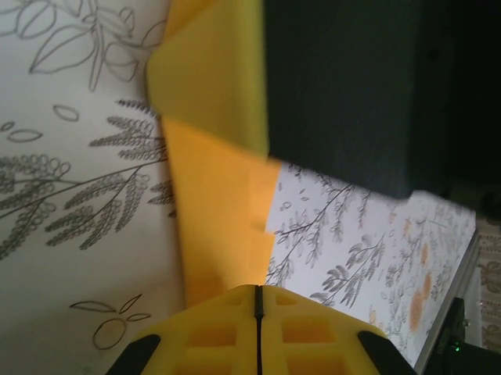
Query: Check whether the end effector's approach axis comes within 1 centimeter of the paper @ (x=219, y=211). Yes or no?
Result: no
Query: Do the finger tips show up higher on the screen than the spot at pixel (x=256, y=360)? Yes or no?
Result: Yes.
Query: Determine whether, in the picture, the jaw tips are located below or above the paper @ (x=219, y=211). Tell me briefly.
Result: In the picture, the jaw tips are below the paper @ (x=219, y=211).
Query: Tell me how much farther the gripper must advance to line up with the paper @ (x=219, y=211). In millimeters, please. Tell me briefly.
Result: Along the gripper's pointing direction, the paper @ (x=219, y=211) lies ahead of the fingertips by 20 millimeters.
